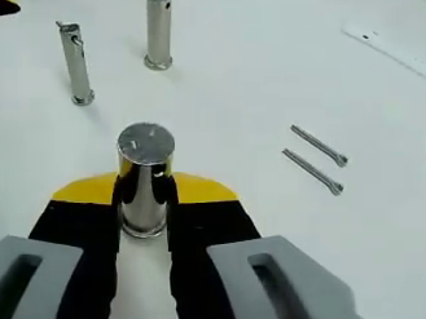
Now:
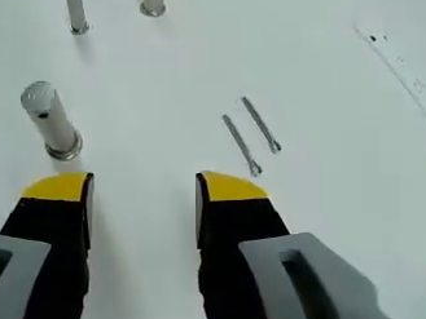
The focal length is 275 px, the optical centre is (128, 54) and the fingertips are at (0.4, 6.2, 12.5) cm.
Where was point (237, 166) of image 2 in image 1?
[316, 191]
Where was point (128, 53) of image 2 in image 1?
[152, 112]
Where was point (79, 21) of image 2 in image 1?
[83, 89]
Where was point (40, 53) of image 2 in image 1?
[44, 129]
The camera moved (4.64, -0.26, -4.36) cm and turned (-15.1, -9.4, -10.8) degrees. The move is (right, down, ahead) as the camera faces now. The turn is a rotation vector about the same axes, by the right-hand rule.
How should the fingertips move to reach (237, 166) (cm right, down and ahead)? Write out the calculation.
Same point in image 1: (316, 191)
Lens distortion: too large to triangulate
Depth by eye ≈ 17.0 cm
Right of the camera ≈ 7.6 cm
Down from the camera ≈ 7.9 cm
From the fingertips = (right, down, depth) − fingertips = (7.6, 7.9, 17.0) − (0.4, 6.2, 12.5) = (7.2, 1.7, 4.5) cm
Between the fingers? no
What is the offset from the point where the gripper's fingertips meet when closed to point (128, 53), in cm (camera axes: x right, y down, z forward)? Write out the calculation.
Same point in image 1: (152, 112)
Lens distortion: small
Without the rotation = (152, 112) rotated by (15.1, 9.4, 10.8) degrees = (193, 47)
Parallax in x = 193 − 128 = 65 px
Pixels from centre = 193 − 128 = 65 px
Depth = (focal length × move right − pixels from centre × move ahead) / parallax = (275 × 4.64 − 65 × (-4.36)) / 65 = (1276 − (-283.4)) / 65 = 1559.4 / 65 = 24.0 cm
Right of the camera = (x − centre x) × depth / focal length = (128 − 128) × 24.0 / 275 = 0.0 cm
Down from the camera = (y − centre y) × depth / focal length = (53 − 54) × 24.0 / 275 = -0.1 cm
From the fingertips = (right, down, depth) − fingertips = (0.0, -0.1, 24.0) − (0.4, 6.2, 12.5) = (-0.4, -6.3, 11.5) cm
Between the fingers? no
